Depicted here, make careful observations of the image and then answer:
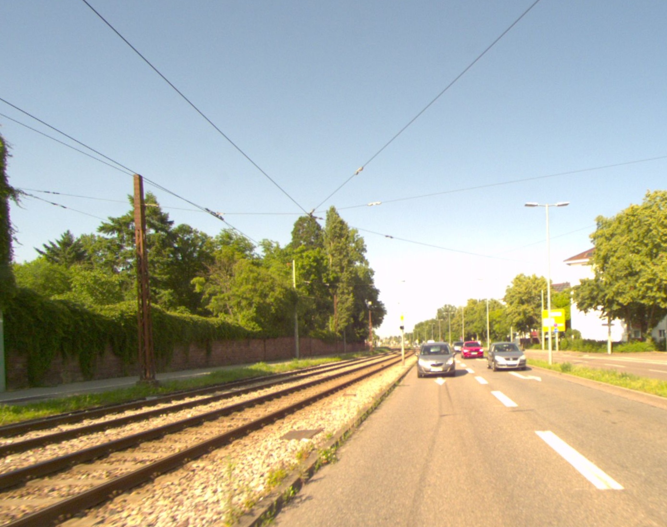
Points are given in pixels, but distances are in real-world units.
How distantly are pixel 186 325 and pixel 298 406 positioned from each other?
17.1 m

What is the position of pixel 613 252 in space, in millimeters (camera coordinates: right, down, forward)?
(26468, -1499, 37594)

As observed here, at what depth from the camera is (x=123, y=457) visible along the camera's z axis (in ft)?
24.0

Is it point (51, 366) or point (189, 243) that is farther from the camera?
point (189, 243)

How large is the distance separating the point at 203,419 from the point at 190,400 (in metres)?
4.38

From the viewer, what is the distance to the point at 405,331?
28.7 meters

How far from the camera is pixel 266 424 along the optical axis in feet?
29.1

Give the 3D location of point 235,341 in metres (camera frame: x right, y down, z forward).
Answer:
(-6.81, 5.97, 34.58)

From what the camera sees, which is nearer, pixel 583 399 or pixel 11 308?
pixel 583 399

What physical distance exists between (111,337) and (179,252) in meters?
39.3

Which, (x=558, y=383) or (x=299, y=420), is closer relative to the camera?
(x=299, y=420)

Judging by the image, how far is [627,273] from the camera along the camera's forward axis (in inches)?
1421

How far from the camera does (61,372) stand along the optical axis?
64.4 feet

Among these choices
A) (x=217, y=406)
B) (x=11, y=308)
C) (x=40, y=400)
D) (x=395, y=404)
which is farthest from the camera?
(x=11, y=308)

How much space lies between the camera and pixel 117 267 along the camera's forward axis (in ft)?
189

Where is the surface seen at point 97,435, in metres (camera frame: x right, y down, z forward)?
(-4.35, 3.34, 9.14)

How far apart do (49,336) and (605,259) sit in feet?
136

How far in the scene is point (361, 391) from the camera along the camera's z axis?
48.1 ft

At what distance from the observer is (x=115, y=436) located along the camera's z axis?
9339 millimetres

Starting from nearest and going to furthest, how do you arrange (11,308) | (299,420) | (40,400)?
1. (299,420)
2. (40,400)
3. (11,308)

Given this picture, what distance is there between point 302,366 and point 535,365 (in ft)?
52.5

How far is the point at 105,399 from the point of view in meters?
14.2

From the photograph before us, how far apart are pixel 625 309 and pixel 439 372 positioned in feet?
93.5
